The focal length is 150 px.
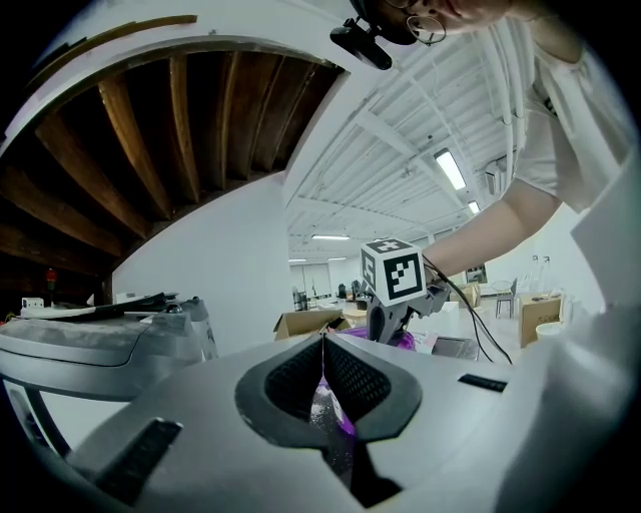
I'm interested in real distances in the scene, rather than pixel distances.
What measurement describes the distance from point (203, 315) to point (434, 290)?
1.116 meters

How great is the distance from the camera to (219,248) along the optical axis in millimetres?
1258

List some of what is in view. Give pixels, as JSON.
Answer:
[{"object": "bowl", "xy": [411, 342]}]

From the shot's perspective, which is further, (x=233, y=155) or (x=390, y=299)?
(x=233, y=155)

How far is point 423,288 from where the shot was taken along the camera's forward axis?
16.7 centimetres

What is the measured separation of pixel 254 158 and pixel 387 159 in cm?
179.3

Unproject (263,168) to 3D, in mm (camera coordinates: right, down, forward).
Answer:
(-682, -1042, 1588)

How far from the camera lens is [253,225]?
1503 mm

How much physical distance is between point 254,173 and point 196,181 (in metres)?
0.660

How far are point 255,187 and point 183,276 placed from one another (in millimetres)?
1143

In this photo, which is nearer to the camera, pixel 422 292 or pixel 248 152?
pixel 422 292

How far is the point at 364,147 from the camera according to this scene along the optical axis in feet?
5.526

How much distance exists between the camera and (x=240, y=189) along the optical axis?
140.0 centimetres

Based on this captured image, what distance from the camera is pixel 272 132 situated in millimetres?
1128

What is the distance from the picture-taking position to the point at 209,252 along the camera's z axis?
119.3cm

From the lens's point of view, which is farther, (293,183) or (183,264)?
(293,183)

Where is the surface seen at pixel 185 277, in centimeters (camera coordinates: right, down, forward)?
(-116.0, 17.7, 103.5)

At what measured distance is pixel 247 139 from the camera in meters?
1.001
